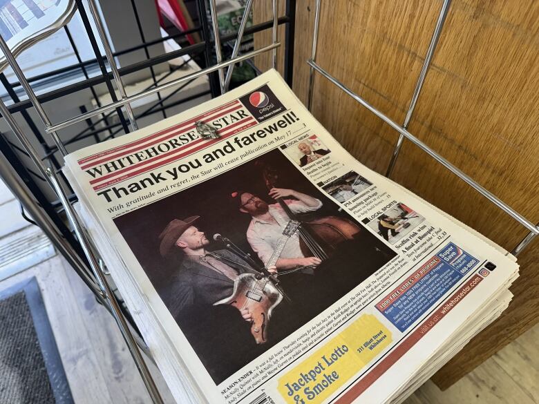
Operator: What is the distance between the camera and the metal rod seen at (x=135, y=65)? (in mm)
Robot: 724
